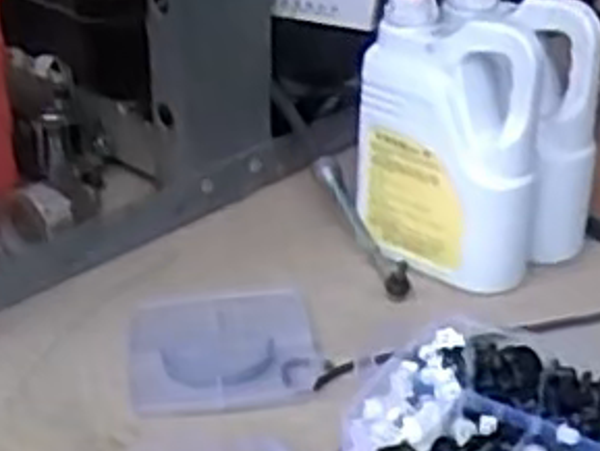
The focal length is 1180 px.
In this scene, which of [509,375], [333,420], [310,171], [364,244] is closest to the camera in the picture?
[509,375]

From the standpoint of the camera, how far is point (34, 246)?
3.388ft

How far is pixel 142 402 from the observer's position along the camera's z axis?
0.909 m

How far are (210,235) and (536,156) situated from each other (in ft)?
1.032

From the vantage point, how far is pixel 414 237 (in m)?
1.075

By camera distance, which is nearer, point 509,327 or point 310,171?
point 509,327

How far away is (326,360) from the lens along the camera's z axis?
96.0cm

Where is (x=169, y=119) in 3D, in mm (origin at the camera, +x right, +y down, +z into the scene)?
(-126, -102, 1134)

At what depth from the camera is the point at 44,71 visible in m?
1.420

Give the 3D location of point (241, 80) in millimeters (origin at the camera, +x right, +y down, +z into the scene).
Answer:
(-58, -146, 1185)

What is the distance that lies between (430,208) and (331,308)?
0.410 feet

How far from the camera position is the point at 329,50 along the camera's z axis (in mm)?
1220

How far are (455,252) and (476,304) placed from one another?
0.053 meters

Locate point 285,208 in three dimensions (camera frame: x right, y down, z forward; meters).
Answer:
(-0.014, -0.016, 1.168)

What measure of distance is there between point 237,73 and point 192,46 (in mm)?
65

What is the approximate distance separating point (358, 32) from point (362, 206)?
0.213 meters

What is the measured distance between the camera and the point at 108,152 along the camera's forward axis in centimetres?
122.8

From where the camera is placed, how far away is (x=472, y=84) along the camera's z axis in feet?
3.228

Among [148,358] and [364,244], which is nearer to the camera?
[148,358]

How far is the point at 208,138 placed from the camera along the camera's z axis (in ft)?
3.828

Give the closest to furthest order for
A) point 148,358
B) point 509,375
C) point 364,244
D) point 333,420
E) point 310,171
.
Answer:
point 509,375 → point 333,420 → point 148,358 → point 364,244 → point 310,171

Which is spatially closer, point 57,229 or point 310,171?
point 57,229

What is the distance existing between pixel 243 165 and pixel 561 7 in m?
0.352
